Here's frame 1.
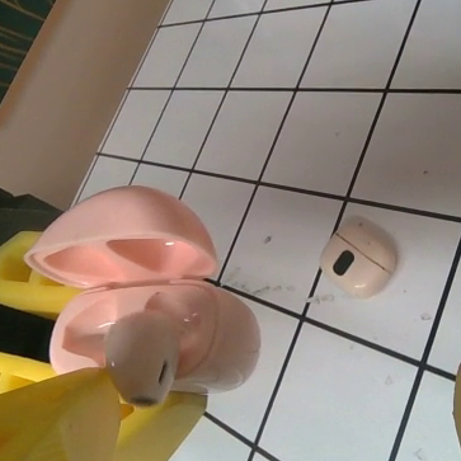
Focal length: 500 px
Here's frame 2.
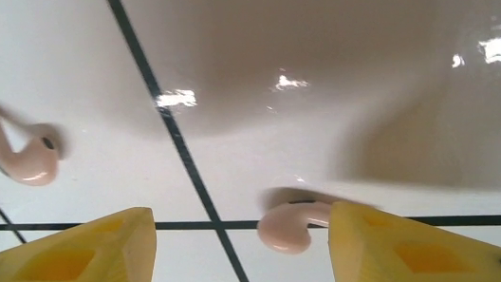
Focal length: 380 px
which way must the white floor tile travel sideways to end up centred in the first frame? left
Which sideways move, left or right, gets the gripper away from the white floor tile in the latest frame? right
